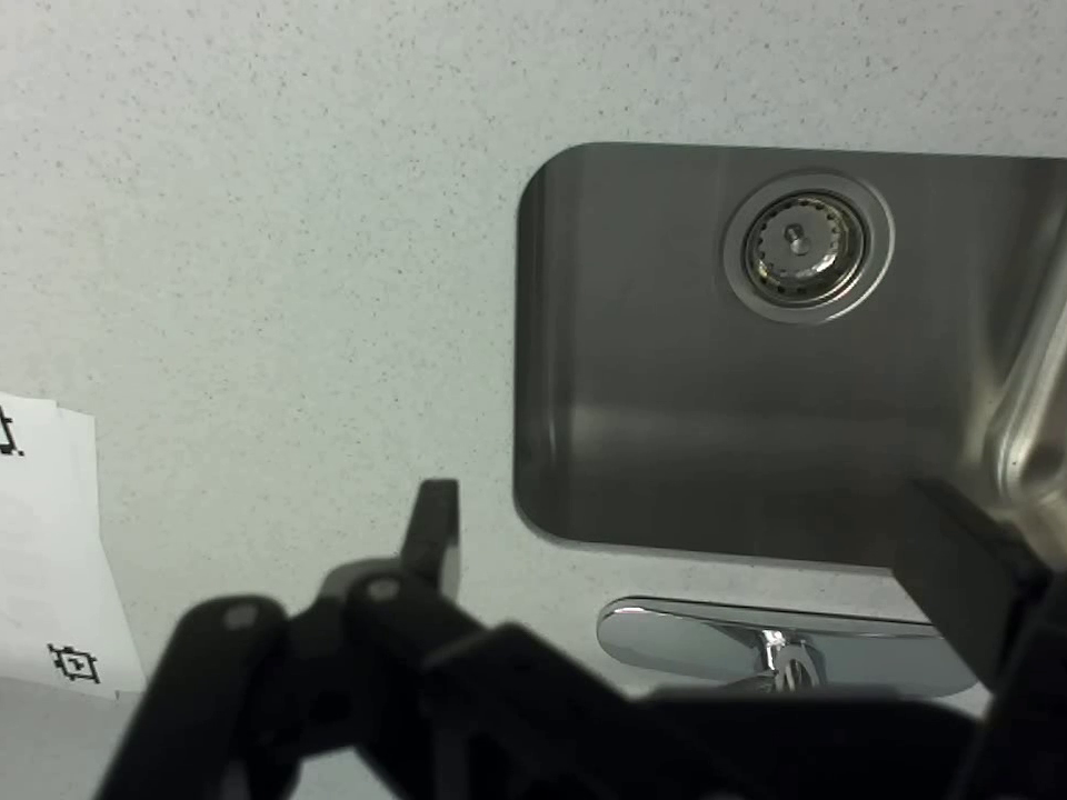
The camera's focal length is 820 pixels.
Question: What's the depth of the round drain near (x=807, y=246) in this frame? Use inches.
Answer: The round drain near (x=807, y=246) sits about 23.2 in away.

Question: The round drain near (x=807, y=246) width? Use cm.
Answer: My estimate is 11.8 cm.

